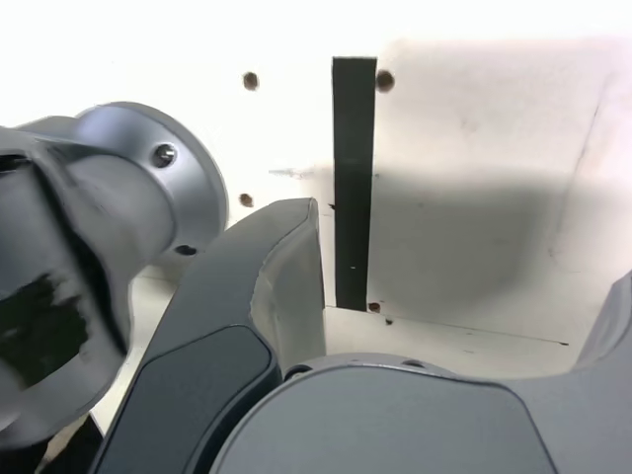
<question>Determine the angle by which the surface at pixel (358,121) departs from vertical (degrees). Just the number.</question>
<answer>89</answer>
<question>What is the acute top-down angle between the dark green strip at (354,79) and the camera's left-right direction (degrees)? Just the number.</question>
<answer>88</answer>
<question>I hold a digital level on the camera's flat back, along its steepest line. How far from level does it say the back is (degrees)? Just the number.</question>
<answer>36</answer>
